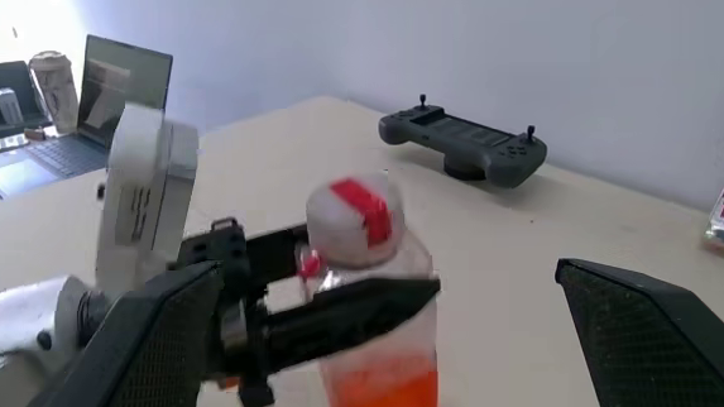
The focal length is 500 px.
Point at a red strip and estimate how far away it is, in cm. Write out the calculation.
Position in the image: (360, 199)
Edge pixels: (347, 180), (387, 240)
Size in the image = √((387 - 347)² + (240 - 180)²) = 72 px
True size ≈ 2.7 cm
Depth = focal length · true size / size in the image = 500 · 2.7 / 72 = 18.8 cm
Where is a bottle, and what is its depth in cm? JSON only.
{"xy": [382, 382], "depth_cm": 22.9}
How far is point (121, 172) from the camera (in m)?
0.16
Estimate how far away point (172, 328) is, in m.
0.08
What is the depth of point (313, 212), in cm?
18.5
